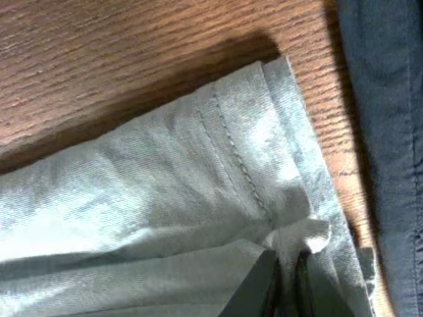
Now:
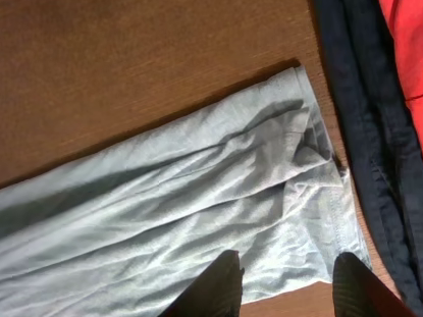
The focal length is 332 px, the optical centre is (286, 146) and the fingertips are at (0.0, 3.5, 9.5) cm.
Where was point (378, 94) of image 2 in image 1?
out of view
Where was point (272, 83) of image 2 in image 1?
[206, 105]
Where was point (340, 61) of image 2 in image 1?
[383, 39]
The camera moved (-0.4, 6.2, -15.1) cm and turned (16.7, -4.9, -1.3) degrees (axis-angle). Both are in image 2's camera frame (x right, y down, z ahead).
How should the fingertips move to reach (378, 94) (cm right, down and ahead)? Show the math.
Same point in image 1: out of view, so can't triangulate
Depth ~ 23.6 cm
Right of the camera = (x - centre x) * depth / focal length = (378 - 286) * 23.6 / 332 = 6.5 cm
Down from the camera = (y - centre y) * depth / focal length = (94 - 146) * 23.6 / 332 = -3.7 cm
Offset = (right, down, depth) - fingertips = (6.5, -3.7, 23.6) - (0.0, 3.5, 9.5) = (6.5, -7.2, 14.1) cm
Between the fingers? no
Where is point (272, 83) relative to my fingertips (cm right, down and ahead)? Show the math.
Same point in image 1: (206, 105)
Lens distortion: small
With the camera's turn undone = (206, 105) rotated by (-16.7, 4.9, 1.3) degrees = (235, 201)
Disparity in y = 201 - 83 = 118 px
Pixels from centre = 201 - 146 = 55 px
Depth = (focal length * move down - pixels from centre * move ahead) / disparity = (332 * 6.2 - 55 * (-15.1)) / 118 = (2058.4 - (-830.5)) / 118 = 2888.9 / 118 = 24.5 cm
Right of the camera = (x - centre x) * depth / focal length = (272 - 286) * 24.5 / 332 = -1.0 cm
Down from the camera = (y - centre y) * depth / focal length = (83 - 146) * 24.5 / 332 = -4.6 cm
Offset = (right, down, depth) - fingertips = (-1.0, -4.6, 24.5) - (0.0, 3.5, 9.5) = (-1.0, -8.1, 15.0) cm
Between the fingers? no
